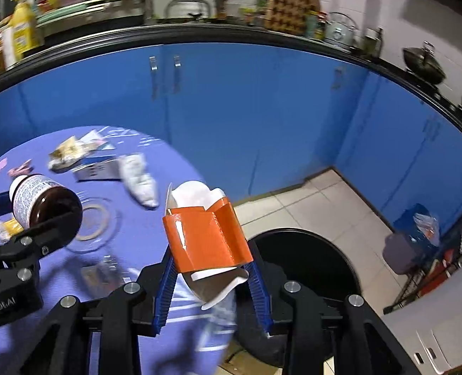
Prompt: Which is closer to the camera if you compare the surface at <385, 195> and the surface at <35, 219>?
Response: surface at <35, 219>

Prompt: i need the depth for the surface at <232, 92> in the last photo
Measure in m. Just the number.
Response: 0.621

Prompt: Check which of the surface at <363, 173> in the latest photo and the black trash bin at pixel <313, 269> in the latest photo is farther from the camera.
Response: surface at <363, 173> in the latest photo

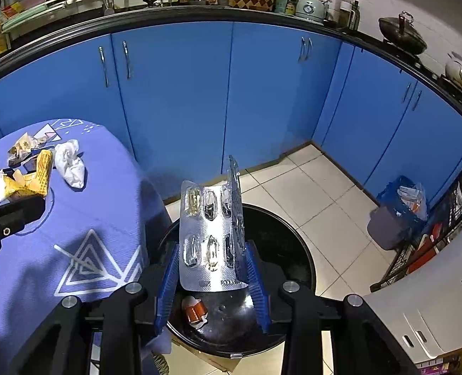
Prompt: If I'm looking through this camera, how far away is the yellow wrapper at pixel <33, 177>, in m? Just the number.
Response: 0.108

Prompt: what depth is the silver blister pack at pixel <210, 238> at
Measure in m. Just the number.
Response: 0.131

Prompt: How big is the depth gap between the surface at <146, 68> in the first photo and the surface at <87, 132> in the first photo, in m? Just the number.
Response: 0.077

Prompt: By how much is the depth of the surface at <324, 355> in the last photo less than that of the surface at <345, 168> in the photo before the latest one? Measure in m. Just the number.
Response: 0.706

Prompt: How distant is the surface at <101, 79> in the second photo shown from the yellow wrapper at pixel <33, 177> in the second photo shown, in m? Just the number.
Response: 0.460

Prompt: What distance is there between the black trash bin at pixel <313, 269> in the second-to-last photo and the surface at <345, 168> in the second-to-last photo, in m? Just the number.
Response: 1.119

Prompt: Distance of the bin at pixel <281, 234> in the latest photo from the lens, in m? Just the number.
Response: 0.317

